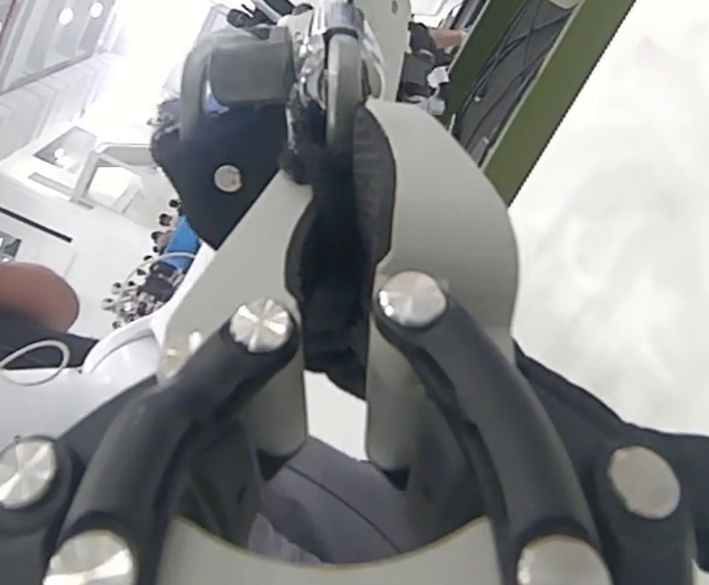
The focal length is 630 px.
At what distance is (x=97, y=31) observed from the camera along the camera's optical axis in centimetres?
663.1

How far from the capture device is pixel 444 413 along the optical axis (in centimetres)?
8.1

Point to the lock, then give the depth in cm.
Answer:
(320,60), 11.8 cm

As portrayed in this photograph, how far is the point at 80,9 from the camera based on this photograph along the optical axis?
21.370ft

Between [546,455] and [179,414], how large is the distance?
0.042 m

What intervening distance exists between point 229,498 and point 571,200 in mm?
489

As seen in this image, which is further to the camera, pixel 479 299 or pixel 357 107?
pixel 357 107

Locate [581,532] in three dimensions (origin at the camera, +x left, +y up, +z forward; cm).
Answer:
(-2.2, -2.3, 6.7)

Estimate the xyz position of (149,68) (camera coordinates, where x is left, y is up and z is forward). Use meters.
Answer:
(2.361, 2.541, 6.798)

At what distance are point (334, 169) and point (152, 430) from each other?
61mm

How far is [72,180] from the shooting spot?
6.500 metres

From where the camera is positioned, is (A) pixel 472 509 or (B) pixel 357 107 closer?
(A) pixel 472 509

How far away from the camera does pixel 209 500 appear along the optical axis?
0.272 ft

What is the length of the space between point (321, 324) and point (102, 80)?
7592 mm

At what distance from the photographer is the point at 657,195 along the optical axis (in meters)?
0.431

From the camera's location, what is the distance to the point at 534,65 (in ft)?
2.652

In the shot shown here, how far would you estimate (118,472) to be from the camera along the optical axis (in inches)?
2.83

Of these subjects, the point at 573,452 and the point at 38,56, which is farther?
the point at 38,56
